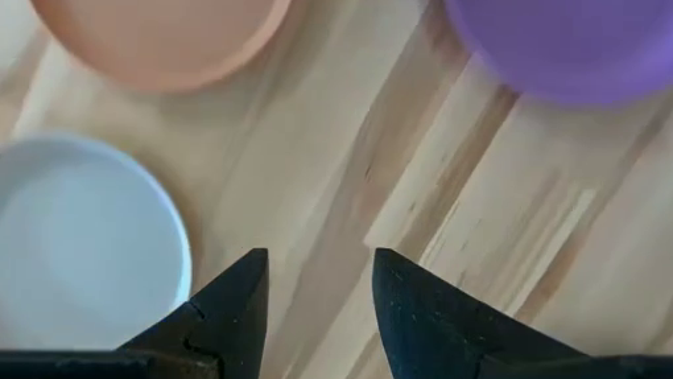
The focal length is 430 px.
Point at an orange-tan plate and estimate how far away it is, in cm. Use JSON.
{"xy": [166, 17], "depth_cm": 29.6}
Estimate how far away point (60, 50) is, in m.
0.302
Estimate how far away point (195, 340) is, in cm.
6.2
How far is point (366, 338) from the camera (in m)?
0.335
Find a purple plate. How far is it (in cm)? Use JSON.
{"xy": [582, 23], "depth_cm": 28.9}
